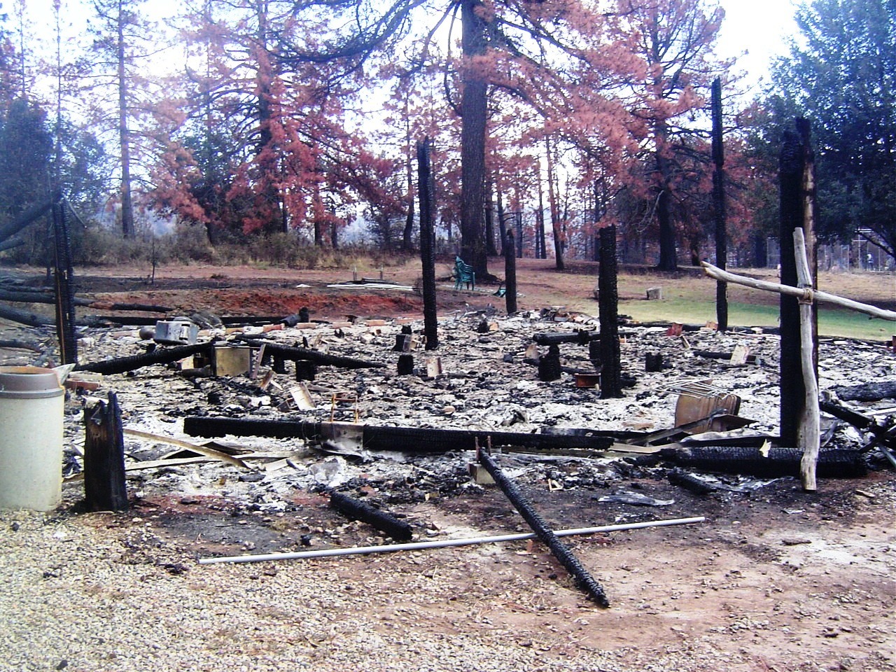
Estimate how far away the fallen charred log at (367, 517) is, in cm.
384.0
